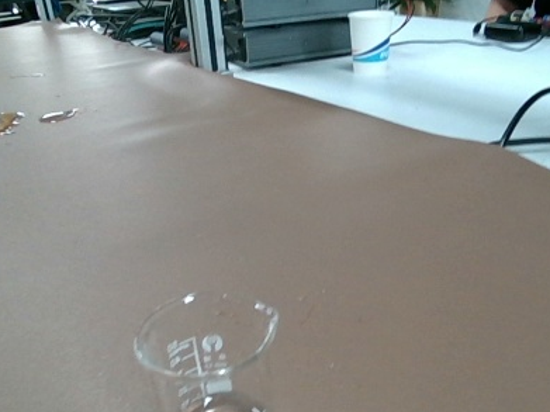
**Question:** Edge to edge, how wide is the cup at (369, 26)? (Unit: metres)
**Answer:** 0.054 metres

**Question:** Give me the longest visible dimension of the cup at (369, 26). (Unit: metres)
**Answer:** 0.089 metres

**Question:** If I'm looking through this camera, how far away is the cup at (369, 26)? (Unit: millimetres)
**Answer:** 793 millimetres

